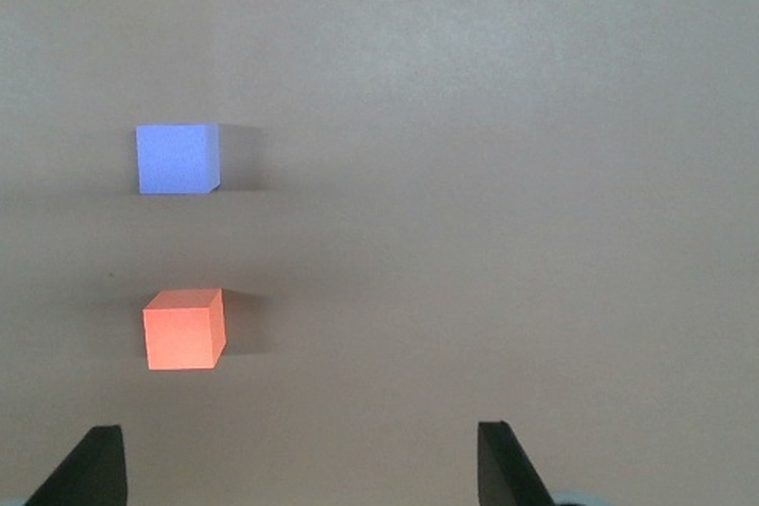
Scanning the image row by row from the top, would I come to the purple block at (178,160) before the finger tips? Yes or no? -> yes
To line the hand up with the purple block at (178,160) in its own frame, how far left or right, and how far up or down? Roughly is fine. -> left 13 centimetres, then up 7 centimetres
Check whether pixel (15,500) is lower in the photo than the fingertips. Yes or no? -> yes
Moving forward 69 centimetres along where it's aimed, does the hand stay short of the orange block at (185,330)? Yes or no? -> no
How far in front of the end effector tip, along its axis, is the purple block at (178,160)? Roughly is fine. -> around 36 centimetres
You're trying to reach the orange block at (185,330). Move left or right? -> left
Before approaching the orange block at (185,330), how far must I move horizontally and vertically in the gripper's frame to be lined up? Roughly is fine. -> left 13 centimetres, then down 9 centimetres
